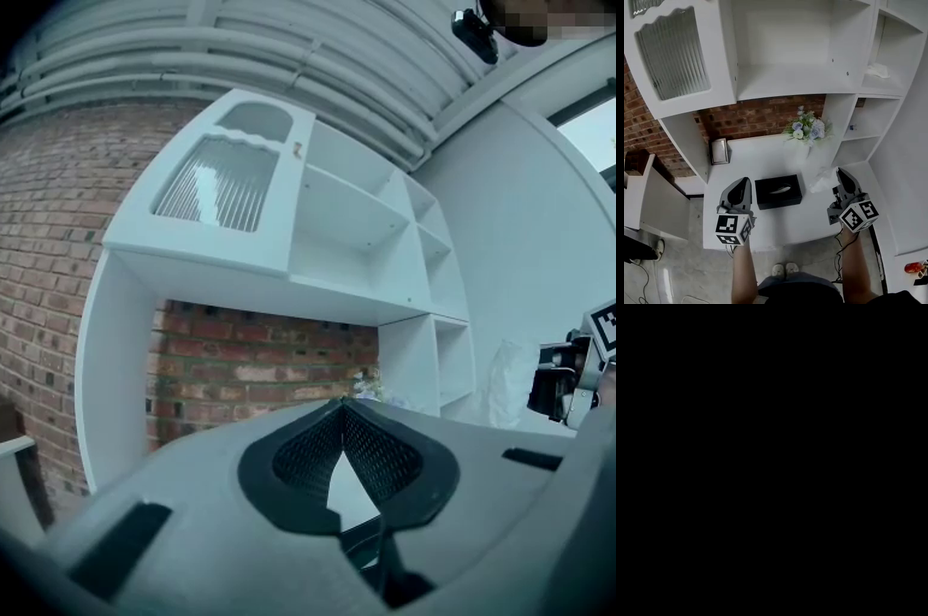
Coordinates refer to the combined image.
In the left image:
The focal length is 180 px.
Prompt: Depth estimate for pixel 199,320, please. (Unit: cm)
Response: 49.2 cm

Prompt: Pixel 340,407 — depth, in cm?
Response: 9.6 cm

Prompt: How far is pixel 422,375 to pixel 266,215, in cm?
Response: 53.2 cm

